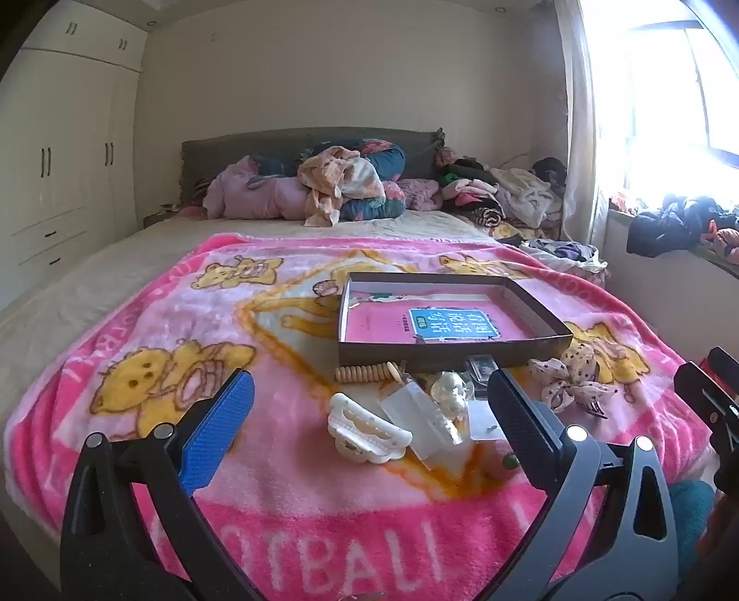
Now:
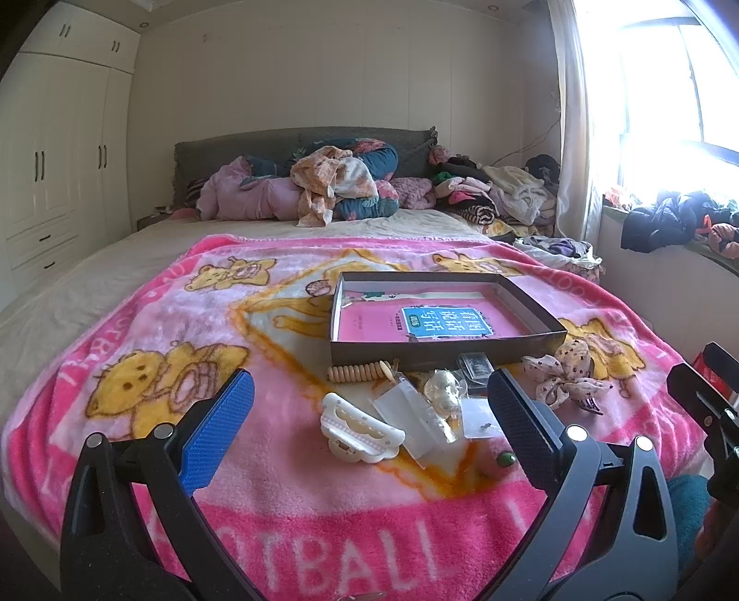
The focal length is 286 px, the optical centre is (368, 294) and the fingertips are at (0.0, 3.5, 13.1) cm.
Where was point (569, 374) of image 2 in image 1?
[574, 378]
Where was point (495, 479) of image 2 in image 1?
[501, 481]
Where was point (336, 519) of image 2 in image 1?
[342, 519]
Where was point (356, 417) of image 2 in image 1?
[363, 418]
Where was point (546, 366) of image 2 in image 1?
[552, 369]
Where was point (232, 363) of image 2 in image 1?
[239, 362]
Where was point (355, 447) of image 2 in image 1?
[362, 448]
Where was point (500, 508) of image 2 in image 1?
[505, 510]
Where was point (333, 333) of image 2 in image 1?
[340, 334]
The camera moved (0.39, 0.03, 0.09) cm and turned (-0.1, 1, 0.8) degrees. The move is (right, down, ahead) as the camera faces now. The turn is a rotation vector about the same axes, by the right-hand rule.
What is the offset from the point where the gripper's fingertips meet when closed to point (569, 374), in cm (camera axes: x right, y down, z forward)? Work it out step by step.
Match in image 1: (574, 378)
Lens distortion: too large to triangulate
Estimated depth ≈ 25.3 cm
Right of the camera ≈ 22.5 cm
Down from the camera ≈ 9.0 cm
Offset = (right, down, depth) - fingertips = (22.5, 9.0, 25.3) - (0.0, 3.5, 13.1) = (22.5, 5.5, 12.2) cm
Would closing now pinch that exact spot? no
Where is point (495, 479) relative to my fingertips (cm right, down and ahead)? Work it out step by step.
Match in image 1: (501, 481)
Lens distortion: too large to triangulate
Estimated depth ≈ 17.6 cm
Right of the camera ≈ 10.2 cm
Down from the camera ≈ 14.8 cm
Offset = (right, down, depth) - fingertips = (10.2, 14.8, 17.6) - (0.0, 3.5, 13.1) = (10.2, 11.3, 4.5) cm
Would closing now pinch that exact spot? no
